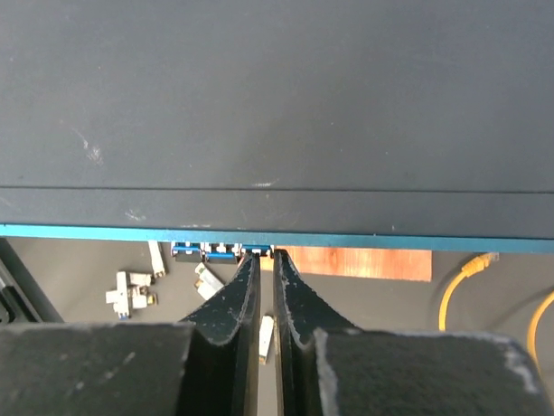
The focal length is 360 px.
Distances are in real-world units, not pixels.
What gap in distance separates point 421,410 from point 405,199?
10.2 cm

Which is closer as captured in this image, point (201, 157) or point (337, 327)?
point (337, 327)

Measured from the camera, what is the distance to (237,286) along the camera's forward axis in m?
0.102

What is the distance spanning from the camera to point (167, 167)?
140mm

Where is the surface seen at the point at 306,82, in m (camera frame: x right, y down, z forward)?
(0.011, -0.048, 0.135)

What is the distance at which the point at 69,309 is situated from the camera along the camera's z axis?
0.474 metres

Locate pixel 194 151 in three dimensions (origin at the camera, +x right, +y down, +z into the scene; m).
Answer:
(-0.032, -0.022, 0.139)

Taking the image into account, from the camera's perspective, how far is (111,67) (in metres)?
0.148

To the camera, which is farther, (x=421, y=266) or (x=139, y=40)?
(x=421, y=266)

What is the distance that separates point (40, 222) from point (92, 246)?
370mm

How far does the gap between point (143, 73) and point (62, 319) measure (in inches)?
17.90

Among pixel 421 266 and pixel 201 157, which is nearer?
pixel 201 157

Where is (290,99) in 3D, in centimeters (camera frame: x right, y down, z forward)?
(0.5, -4.1, 13.5)

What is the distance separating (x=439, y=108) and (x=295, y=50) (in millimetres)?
58

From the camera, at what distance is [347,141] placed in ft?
0.428

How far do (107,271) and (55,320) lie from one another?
4.13 inches

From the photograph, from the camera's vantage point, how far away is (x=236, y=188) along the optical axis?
0.135m

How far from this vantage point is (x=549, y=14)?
0.407ft

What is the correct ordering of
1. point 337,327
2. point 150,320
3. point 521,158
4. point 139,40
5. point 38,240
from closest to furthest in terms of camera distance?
point 337,327
point 521,158
point 139,40
point 150,320
point 38,240

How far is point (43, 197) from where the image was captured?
0.482ft

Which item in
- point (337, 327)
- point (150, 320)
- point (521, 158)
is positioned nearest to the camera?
point (337, 327)

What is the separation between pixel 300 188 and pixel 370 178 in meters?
0.025

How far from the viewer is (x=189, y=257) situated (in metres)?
0.147
